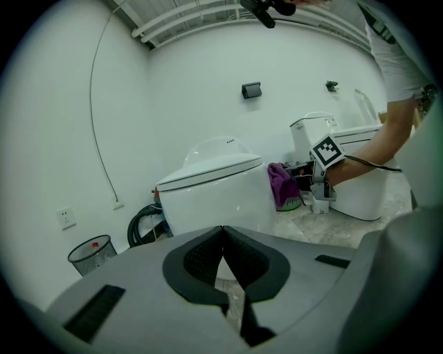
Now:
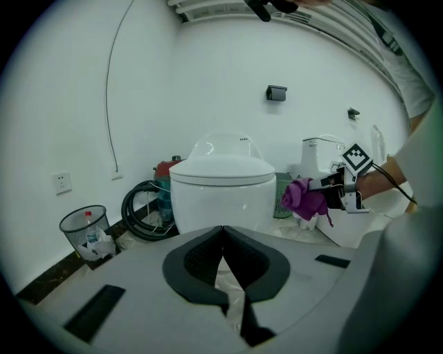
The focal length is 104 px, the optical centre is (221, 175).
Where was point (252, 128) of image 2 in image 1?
[237, 129]
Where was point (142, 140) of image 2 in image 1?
[136, 166]
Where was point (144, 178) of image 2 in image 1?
[146, 203]
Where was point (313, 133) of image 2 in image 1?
[298, 115]
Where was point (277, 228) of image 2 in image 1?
[290, 220]
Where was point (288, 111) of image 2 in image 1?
[268, 103]
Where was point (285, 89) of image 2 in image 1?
[258, 84]
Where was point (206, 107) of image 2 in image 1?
[189, 122]
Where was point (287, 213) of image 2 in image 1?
[296, 203]
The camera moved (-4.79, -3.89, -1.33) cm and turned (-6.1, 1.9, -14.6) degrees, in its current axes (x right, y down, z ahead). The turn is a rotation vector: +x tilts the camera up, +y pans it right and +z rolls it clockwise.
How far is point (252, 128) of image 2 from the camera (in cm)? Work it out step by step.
In image 1: (237, 129)
Lens distortion: small
Corrected for the turn = (237, 129) rotated by (6.1, -1.9, 14.6) degrees = (247, 121)
Disparity in y = 121 - 128 = -7 px, too small to triangulate
Depth ~ 91.3 cm
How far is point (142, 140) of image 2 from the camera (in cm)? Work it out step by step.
In image 1: (136, 166)
Lens distortion: too large to triangulate
Depth ~ 70.2 cm
